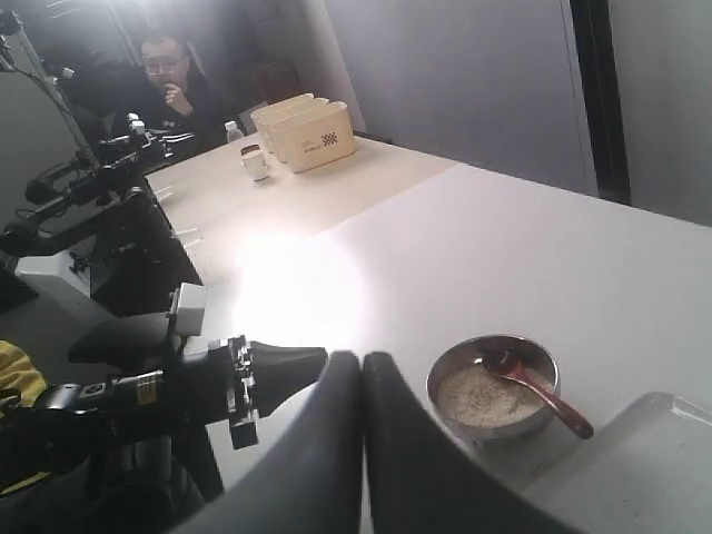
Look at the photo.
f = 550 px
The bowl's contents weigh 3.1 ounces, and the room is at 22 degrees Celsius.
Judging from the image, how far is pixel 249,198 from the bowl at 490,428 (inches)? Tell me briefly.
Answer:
Close to 45.7 inches.
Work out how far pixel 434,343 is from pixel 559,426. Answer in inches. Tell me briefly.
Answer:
They're about 8.4 inches apart.
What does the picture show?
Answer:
A white table holds a metal bowl with a spoon in it and a tray, with black robot arms at the left and a person in glasses sitting in the background.
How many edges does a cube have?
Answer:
A cube has 12 edges.
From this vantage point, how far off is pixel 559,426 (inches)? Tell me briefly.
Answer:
I'd estimate 22.9 inches.
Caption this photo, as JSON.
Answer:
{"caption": "A robot workspace with a metal bowl and spoon on a white table"}
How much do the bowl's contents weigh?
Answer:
The bowl's contents weigh 3.1 ounces.
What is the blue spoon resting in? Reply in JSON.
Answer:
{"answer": "The spoon is reddish-brown, not blue, and it rests in a metal bowl."}
